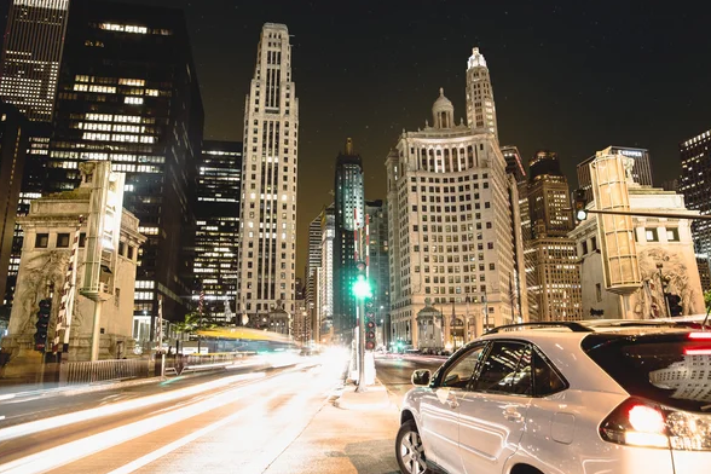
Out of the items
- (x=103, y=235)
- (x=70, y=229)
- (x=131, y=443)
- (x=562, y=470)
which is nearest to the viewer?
(x=562, y=470)

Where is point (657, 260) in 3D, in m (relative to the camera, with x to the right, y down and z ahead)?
(33.48, 2.62, 49.53)

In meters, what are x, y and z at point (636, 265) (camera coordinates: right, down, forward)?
(20.08, 2.03, 31.89)

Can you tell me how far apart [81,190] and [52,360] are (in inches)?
1144

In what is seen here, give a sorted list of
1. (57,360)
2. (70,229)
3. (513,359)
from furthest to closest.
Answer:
(70,229) > (57,360) > (513,359)

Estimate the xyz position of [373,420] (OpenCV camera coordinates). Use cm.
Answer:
(44, 462, 1123)

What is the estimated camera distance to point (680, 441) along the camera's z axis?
2441mm

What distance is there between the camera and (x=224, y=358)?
5349cm

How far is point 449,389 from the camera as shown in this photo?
15.4 feet

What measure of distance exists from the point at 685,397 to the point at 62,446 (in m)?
9.48

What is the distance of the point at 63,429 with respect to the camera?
9.97 metres

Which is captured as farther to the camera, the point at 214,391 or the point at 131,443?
the point at 214,391

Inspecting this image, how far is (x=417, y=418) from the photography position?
538 cm

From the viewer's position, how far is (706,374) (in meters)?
2.92

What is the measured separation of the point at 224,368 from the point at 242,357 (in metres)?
20.3

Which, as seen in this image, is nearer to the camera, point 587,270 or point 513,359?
point 513,359

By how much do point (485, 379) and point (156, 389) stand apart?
64.8 feet

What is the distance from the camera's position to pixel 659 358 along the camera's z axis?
3.02m

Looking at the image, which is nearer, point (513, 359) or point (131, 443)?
point (513, 359)

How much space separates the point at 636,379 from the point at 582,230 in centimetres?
6256

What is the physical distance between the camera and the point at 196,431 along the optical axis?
9810 mm

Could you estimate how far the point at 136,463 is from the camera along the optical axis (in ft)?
22.4

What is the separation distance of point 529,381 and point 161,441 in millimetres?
7749
